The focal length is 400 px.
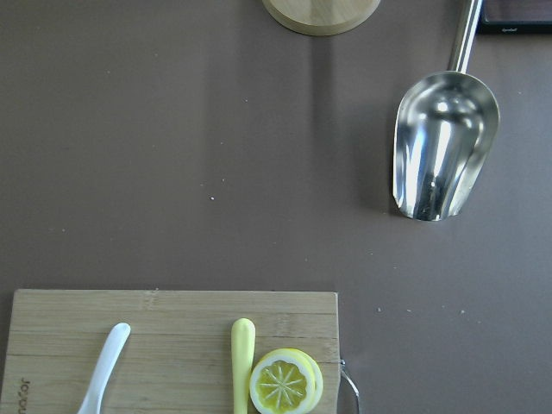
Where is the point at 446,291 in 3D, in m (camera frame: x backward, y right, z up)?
(-0.396, 0.168, -0.086)

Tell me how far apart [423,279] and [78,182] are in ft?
1.257

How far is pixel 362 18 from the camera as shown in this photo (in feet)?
1.510

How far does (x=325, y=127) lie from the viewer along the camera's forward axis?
0.440 m

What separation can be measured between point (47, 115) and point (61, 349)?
0.864 feet

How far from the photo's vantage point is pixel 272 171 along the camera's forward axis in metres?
0.433

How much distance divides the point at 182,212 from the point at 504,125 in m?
0.359

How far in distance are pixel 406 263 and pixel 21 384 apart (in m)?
0.396

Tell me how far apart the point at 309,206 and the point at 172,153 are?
6.41 inches

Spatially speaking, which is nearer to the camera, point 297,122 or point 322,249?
point 322,249

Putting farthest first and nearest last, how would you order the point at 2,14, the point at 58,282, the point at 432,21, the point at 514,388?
the point at 2,14 → the point at 432,21 → the point at 58,282 → the point at 514,388

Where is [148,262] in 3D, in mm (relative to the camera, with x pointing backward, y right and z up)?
(-420, -135, -60)

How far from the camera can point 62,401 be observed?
1.243 ft

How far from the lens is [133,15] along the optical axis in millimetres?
484

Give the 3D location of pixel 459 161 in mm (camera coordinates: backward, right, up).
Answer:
(-396, 181, 44)

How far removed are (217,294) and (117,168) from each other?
0.183 metres

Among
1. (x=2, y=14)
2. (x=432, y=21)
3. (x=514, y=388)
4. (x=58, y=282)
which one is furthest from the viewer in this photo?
(x=2, y=14)

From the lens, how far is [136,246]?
16.70 inches

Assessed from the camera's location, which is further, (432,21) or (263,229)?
(432,21)

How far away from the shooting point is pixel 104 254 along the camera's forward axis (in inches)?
16.70

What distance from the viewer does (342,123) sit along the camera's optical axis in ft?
1.442

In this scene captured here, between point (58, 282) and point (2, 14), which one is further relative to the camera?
point (2, 14)

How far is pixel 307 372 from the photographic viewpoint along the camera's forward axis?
35.9 centimetres
